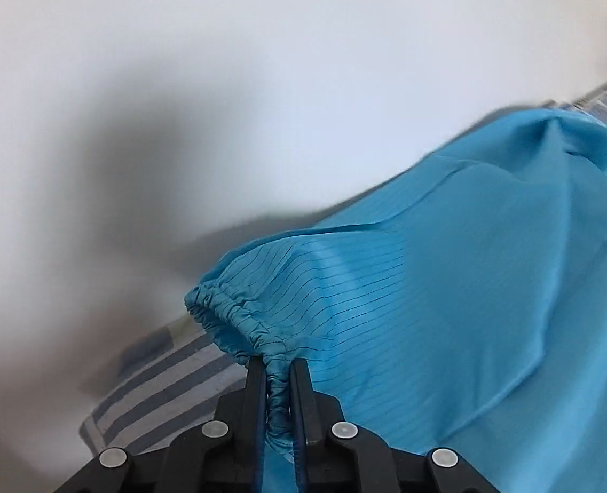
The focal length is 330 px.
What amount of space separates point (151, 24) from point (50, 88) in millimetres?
74

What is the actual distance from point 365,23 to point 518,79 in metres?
0.266

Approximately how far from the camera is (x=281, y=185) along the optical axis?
255 millimetres

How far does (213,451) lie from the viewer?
6.0 cm

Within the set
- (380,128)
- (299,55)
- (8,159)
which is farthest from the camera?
(380,128)

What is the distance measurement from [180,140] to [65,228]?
10.5cm

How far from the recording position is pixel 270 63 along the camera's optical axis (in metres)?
0.204

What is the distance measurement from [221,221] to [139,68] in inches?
5.14

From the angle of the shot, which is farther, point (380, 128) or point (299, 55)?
point (380, 128)

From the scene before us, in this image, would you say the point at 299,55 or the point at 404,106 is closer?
the point at 299,55

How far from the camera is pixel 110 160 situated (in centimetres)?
18.7

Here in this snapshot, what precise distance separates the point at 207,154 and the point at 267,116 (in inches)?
2.01

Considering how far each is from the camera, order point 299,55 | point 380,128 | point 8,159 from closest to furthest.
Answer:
point 8,159 → point 299,55 → point 380,128

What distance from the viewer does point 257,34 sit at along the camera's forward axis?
0.617 feet

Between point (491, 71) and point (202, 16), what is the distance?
1.057ft

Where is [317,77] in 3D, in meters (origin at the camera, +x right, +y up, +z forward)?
(0.013, 0.128, 0.225)

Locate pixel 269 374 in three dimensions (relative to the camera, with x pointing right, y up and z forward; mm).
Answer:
(-11, -43, 103)

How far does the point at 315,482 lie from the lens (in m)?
0.059

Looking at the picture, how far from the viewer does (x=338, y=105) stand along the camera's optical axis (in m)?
0.244

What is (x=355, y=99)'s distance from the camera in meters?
0.248

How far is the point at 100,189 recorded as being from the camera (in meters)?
0.193

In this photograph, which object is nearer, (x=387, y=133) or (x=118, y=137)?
(x=118, y=137)

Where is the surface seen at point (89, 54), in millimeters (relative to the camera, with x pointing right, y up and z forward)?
(-125, 122, 143)
